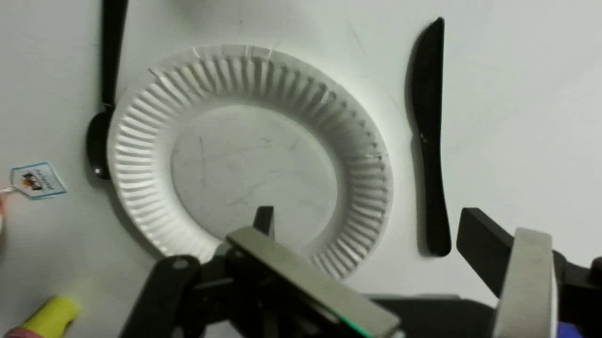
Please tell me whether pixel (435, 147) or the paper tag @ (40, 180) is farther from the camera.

paper tag @ (40, 180)

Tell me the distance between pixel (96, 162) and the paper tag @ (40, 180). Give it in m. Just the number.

0.086

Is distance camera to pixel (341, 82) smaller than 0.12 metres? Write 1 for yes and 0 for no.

0

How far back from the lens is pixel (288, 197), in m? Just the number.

0.285

